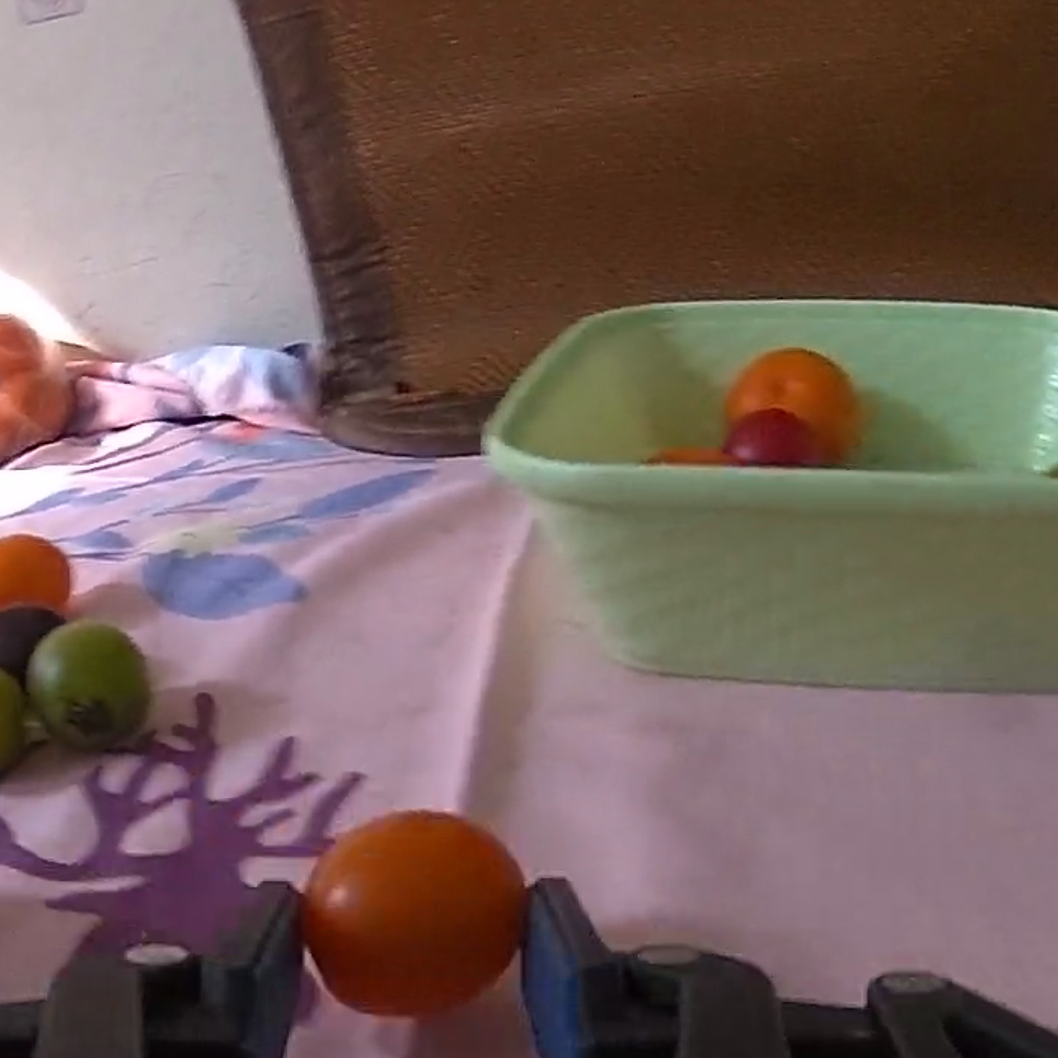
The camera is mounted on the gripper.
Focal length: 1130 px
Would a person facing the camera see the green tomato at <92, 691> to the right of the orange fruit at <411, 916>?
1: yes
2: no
1: yes
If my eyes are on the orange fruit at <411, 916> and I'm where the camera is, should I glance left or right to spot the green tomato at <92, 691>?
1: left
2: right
1: left
